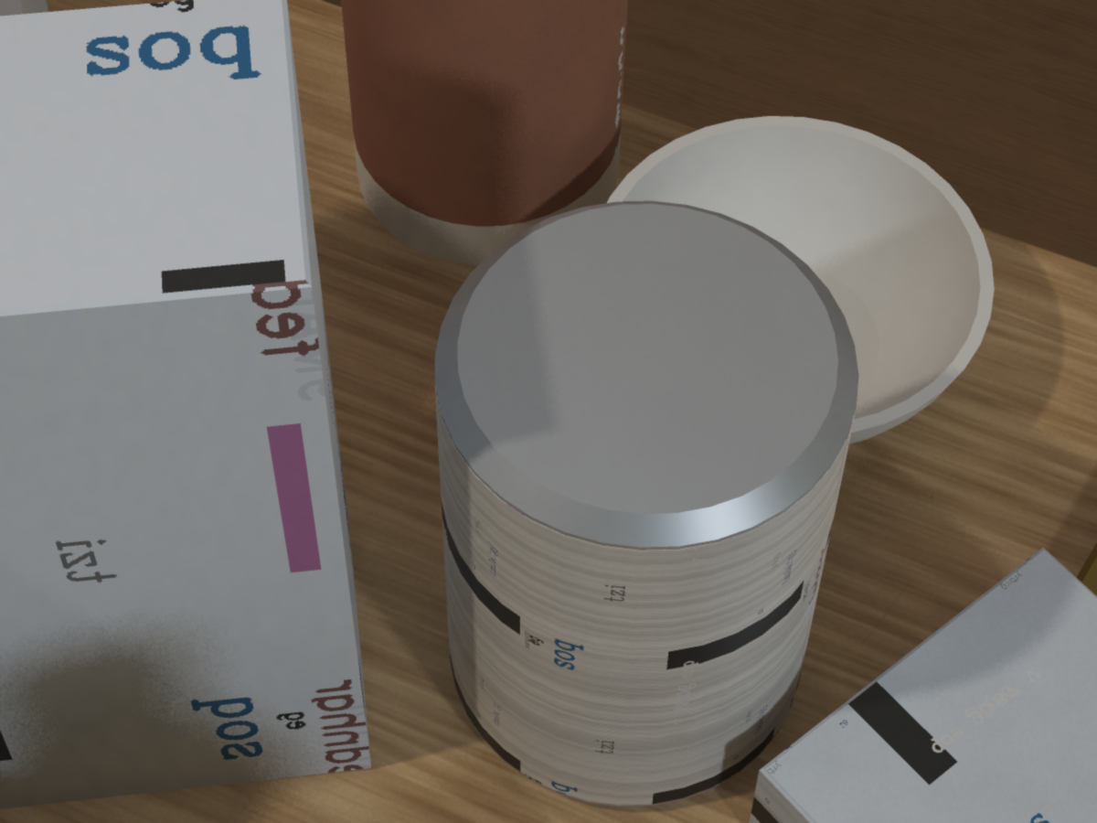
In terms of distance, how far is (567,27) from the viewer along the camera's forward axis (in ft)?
1.623

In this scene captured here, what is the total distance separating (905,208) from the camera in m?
0.537

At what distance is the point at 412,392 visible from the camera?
533mm

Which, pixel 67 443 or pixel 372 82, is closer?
pixel 67 443

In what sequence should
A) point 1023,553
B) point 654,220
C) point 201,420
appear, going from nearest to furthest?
point 201,420, point 654,220, point 1023,553

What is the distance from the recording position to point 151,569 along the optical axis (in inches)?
15.92

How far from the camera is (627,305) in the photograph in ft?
1.345

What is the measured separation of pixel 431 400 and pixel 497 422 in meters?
0.137

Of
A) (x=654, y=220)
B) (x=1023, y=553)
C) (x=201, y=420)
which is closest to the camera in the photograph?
(x=201, y=420)

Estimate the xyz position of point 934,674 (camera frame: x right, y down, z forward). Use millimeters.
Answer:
(76, 52, 461)

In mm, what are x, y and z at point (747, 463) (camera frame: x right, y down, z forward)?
(33, 9, 392)

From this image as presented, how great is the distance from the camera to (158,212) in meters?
0.351

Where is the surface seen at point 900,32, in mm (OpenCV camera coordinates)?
(281, -302, 1864)

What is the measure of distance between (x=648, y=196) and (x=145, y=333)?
0.206 m

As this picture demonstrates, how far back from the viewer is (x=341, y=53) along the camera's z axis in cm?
59.1

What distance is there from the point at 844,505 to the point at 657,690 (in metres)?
0.103

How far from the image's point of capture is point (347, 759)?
47.5cm

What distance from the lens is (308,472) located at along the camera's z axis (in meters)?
0.385

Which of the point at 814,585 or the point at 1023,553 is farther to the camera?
the point at 1023,553

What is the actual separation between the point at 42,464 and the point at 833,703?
0.621ft

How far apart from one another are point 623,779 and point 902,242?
0.152 metres

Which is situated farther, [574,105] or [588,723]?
[574,105]

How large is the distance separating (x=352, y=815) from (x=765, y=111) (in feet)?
4.575
